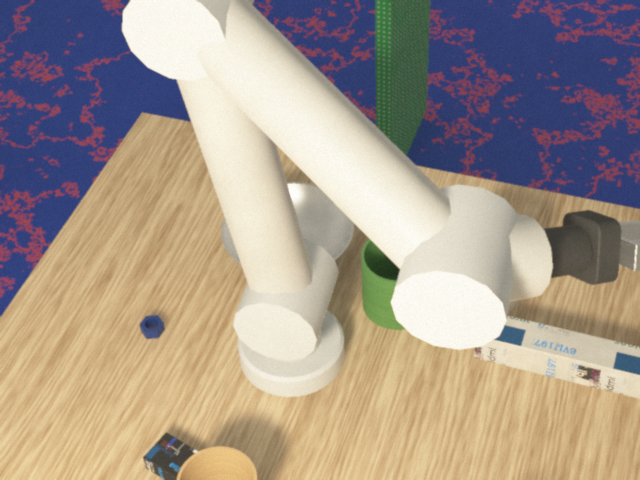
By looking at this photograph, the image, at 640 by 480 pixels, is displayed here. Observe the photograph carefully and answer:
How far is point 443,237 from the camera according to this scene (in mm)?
923

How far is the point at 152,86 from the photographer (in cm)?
324.3

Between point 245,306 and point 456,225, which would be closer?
point 456,225

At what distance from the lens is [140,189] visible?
1564mm

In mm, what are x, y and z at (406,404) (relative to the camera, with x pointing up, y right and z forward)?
(-187, 98, 1294)

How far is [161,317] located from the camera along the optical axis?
140.0 centimetres

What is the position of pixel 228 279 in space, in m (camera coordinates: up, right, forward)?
(-0.050, -0.116, 1.440)

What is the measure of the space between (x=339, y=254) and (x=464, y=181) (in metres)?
0.24

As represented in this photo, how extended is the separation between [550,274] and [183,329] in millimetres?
563

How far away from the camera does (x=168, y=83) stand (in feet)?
10.66

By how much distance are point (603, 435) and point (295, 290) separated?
1.236 ft

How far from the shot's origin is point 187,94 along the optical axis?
1.05 metres

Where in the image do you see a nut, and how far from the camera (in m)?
(153, 331), 1.367 m

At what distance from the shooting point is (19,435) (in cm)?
128.6

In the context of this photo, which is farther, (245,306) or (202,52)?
(245,306)

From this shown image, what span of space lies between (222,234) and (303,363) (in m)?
0.23

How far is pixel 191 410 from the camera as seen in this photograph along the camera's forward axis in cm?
130.0

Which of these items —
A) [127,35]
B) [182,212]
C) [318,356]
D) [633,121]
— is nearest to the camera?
[127,35]
